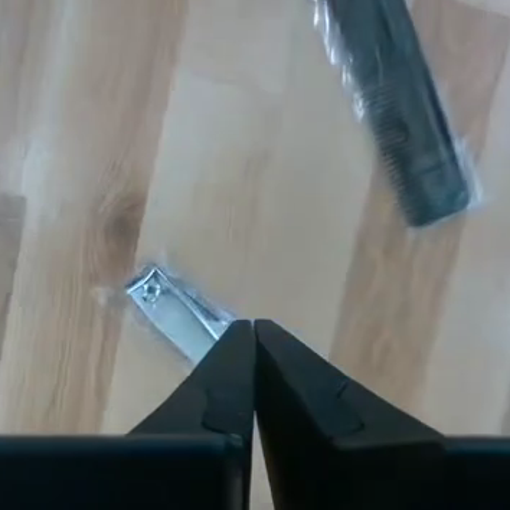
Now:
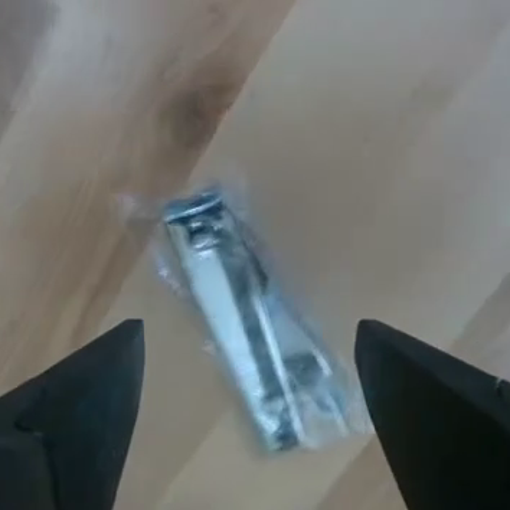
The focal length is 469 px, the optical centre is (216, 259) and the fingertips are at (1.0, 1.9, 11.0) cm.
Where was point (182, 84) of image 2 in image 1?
[111, 212]
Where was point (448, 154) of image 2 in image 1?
[284, 196]
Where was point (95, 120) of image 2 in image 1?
[66, 250]
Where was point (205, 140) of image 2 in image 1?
[135, 239]
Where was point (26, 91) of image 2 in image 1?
[21, 249]
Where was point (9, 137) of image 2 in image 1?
[18, 279]
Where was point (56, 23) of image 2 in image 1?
[27, 206]
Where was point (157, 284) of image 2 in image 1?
[138, 335]
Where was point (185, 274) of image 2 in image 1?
[151, 321]
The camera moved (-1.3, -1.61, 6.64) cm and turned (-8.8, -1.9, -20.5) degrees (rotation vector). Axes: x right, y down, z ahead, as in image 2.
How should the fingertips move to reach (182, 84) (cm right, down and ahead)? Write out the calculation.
Same point in image 1: (111, 212)
Lens distortion: small
With the camera's turn undone = (111, 212) rotated by (8.8, 1.9, 20.5) degrees = (160, 107)
Shift in y = 107 − 84 = 23 px
Pixels from centre = 107 − 259 = -152 px
Depth = (focal length × move down − pixels from centre × move ahead) / shift = (469 × (-1.61) − (-152) × 6.64) / 23 = (-755.09 − (-1009.28)) / 23 = 254.19 / 23 = 11.1 cm
Right of the camera = (x − centre x) × depth / focal length = (182 − 216) × 11.1 / 469 = -0.8 cm
Down from the camera = (y − centre y) × depth / focal length = (84 − 259) × 11.1 / 469 = -4.1 cm
Offset = (right, down, depth) − fingertips = (-0.8, -4.1, 11.1) − (1.0, 1.9, 11.0) = (-1.8, -6.0, 0.1) cm
Between the fingers? no
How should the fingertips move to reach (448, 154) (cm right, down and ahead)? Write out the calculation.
Same point in image 1: (284, 196)
Lens distortion: small
With the camera's turn undone = (284, 196) rotated by (8.8, 1.9, 20.5) degrees = (333, 154)
Shift in x = 333 − 448 = -115 px
Pixels from centre = 333 − 216 = 117 px
Depth = (focal length × move right − pixels from centre × move ahead) / shift = (469 × (-1.3) − 117 × 6.64) / (-115) = (-609.7 − 776.88) / (-115) = -1386.58 / (-115) = 12.1 cm
Right of the camera = (x − centre x) × depth / focal length = (448 − 216) × 12.1 / 469 = 6.0 cm
Down from the camera = (y − centre y) × depth / focal length = (154 − 259) × 12.1 / 469 = -2.7 cm
Offset = (right, down, depth) − fingertips = (6.0, -2.7, 12.1) − (1.0, 1.9, 11.0) = (5.0, -4.6, 1.1) cm
Between the fingers? no
